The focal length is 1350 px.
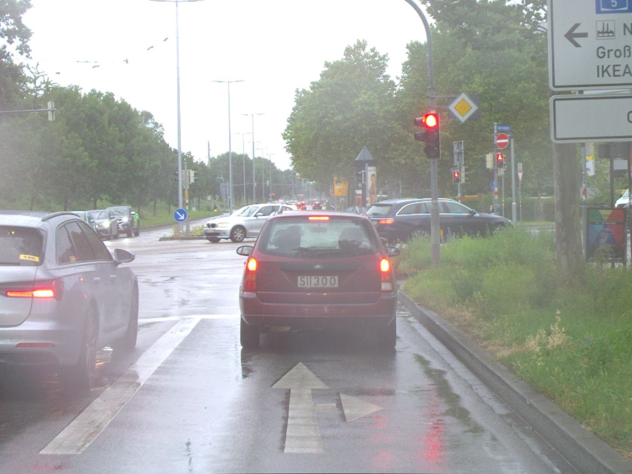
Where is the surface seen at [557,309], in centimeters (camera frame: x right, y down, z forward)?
(267, 80, 1500)

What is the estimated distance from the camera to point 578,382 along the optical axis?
9.76m

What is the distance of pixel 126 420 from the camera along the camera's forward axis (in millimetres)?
9582

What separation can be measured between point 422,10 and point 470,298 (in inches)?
174

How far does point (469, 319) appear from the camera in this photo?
16575mm

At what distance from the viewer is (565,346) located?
12413 mm

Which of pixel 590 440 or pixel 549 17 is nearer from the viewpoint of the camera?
pixel 590 440

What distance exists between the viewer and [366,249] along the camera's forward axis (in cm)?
1458

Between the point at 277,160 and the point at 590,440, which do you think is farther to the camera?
the point at 277,160

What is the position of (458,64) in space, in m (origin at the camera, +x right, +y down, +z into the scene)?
(1.53, -1.84, 14.54)

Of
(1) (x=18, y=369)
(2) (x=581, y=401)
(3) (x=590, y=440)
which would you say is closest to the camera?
(3) (x=590, y=440)

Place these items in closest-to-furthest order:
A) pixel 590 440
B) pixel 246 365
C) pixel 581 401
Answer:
pixel 590 440, pixel 581 401, pixel 246 365

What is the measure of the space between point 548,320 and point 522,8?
3328mm

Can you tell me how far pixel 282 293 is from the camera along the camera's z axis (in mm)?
13790

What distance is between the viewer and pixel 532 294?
17.8 meters

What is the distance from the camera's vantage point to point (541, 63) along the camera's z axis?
14504mm

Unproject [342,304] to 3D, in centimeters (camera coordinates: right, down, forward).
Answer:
(27, 69, 1378)

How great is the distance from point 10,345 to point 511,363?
14.4 feet

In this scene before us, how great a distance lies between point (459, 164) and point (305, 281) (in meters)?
2.27

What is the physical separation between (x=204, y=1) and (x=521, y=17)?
45203 millimetres

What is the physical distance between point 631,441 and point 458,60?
24.0 ft

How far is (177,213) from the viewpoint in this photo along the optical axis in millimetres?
58627

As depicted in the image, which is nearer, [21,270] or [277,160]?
[21,270]
